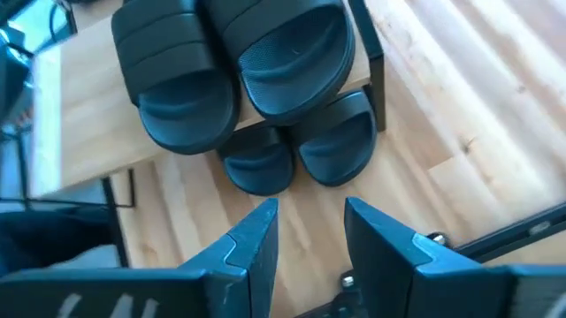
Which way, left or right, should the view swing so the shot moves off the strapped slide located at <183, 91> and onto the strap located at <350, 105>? right
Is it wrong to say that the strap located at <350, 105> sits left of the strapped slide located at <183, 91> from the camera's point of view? yes
